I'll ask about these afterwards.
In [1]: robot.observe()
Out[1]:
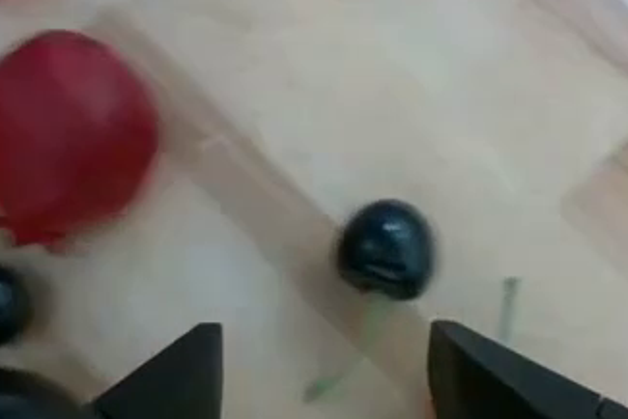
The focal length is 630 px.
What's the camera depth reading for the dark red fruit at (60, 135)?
135 millimeters
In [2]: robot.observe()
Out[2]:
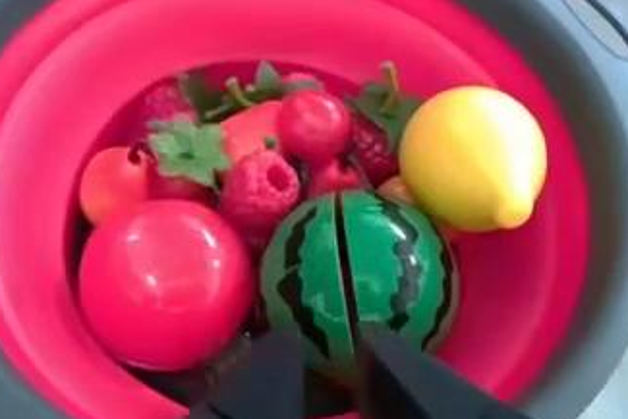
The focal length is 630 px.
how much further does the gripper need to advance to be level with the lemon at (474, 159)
84 millimeters
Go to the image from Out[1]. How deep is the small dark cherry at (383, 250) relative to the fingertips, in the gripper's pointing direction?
42 millimeters
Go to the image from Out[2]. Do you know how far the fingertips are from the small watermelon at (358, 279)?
61 millimeters
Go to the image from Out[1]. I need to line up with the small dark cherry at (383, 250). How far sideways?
right 14 millimeters
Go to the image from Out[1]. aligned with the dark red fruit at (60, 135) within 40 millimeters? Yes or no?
no
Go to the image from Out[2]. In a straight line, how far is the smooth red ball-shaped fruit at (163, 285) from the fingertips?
84 millimeters
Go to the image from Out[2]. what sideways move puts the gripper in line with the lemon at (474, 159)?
right 46 millimeters
